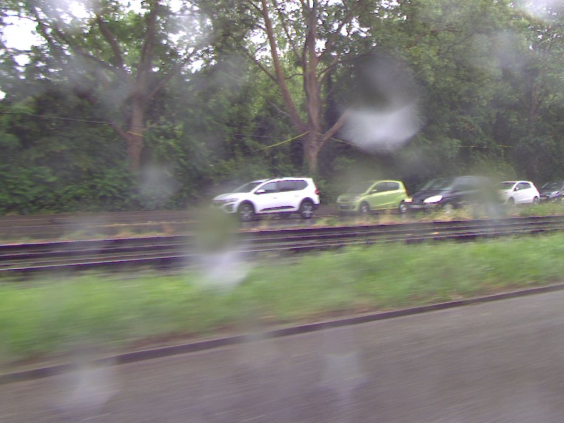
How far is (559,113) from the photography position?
42.6m

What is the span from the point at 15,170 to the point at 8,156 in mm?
953

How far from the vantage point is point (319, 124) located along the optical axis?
37.0 metres

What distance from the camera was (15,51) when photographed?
861 inches

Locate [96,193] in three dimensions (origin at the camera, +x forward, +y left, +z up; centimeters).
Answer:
(2382, 794, 77)

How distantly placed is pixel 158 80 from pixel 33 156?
9.40m

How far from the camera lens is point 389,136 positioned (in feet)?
103

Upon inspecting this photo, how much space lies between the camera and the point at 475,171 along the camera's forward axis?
39052 mm

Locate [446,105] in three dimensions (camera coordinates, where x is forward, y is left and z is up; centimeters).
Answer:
(3851, -1149, 715)

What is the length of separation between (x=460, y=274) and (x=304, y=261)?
2.05 meters

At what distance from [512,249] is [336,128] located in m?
28.4

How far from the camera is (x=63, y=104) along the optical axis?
76.2 ft

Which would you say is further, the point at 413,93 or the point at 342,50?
the point at 413,93

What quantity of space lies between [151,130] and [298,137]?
11800mm

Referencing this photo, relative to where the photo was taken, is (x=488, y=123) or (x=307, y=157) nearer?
(x=307, y=157)

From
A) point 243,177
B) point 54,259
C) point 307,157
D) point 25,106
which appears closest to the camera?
point 54,259

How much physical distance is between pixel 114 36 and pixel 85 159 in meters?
9.05

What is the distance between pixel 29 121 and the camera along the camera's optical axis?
2213 centimetres

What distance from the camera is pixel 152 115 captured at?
27675mm

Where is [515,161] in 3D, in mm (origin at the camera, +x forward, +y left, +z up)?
(43800, -18402, 3791)

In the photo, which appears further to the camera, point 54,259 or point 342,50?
point 342,50

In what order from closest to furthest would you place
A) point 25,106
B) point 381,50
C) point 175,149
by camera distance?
point 25,106 < point 175,149 < point 381,50

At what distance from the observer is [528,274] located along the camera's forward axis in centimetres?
734
